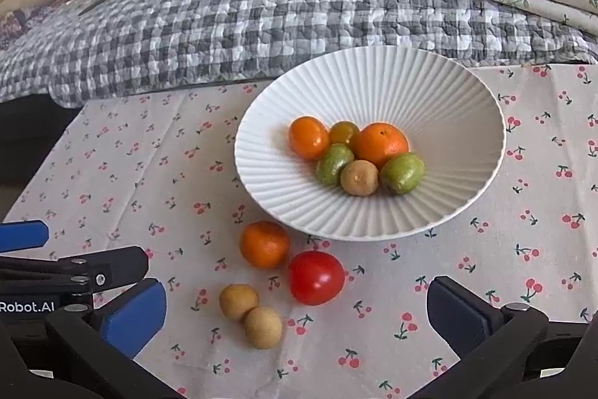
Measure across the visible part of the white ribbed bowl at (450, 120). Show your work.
Physical size ≈ 21.3 cm
Edge pixels: (235, 162), (503, 125)
Apparent size = sqrt((503 - 235)^2 + (162 - 125)^2) = 271 px
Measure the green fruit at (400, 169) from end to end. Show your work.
Physical size ≈ 2.7 cm
Edge pixels: (390, 159), (416, 186)
Apparent size = sqrt((416 - 390)^2 + (186 - 159)^2) = 37 px
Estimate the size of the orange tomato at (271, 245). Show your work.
Physical size ≈ 3.6 cm
Edge pixels: (239, 245), (289, 245)
Apparent size = 289 - 239 = 50 px
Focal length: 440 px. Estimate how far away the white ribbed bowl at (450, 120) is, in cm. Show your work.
Depth = focal length * physical size / apparent size = 440 * 21.3 / 271 = 34.6 cm
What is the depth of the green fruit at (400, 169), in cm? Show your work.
Depth = focal length * physical size / apparent size = 440 * 2.7 / 37 = 32.1 cm
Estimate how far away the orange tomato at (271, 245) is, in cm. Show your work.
Depth = focal length * physical size / apparent size = 440 * 3.6 / 50 = 31.7 cm
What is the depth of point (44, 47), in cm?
65.2
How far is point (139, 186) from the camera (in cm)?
42.6
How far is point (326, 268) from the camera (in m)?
0.285
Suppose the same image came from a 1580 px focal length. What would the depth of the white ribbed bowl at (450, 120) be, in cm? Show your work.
Depth = focal length * physical size / apparent size = 1580 * 21.3 / 271 = 124.2 cm
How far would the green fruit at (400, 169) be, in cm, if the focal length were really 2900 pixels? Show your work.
Depth = focal length * physical size / apparent size = 2900 * 2.7 / 37 = 211.6 cm
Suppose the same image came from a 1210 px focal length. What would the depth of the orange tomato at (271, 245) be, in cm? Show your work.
Depth = focal length * physical size / apparent size = 1210 * 3.6 / 50 = 87.1 cm
